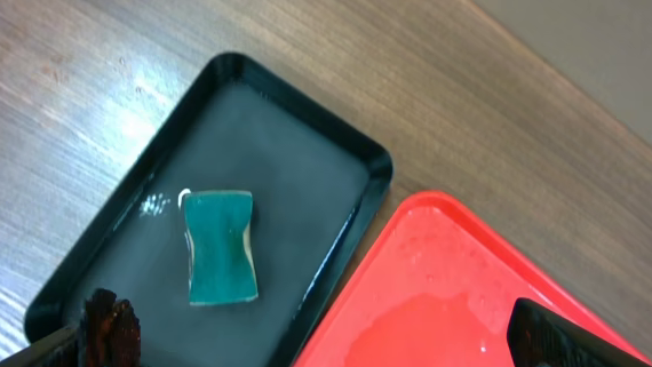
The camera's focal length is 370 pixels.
The depth of the spot at (503, 258) is thirty-nine centimetres.
Measured from the camera, the farther of the spot at (566, 71) and the spot at (355, 332) is the spot at (566, 71).
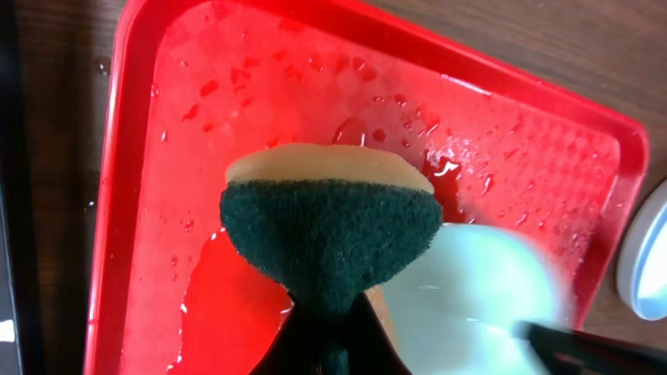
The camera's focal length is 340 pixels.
The depth of the spot at (123, 357) is eighteen centimetres.
Measured from the camera, the farther of the spot at (66, 147) and the spot at (545, 228) is the spot at (545, 228).
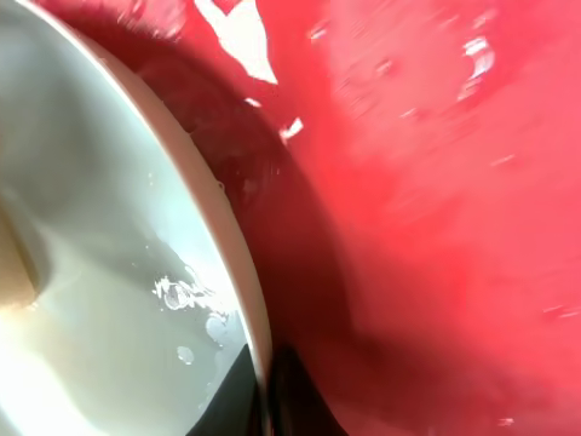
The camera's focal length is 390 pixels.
The depth of the spot at (271, 393) is eight centimetres.
Measured from the camera, the farther of the spot at (425, 262) and the spot at (183, 271) is the spot at (183, 271).
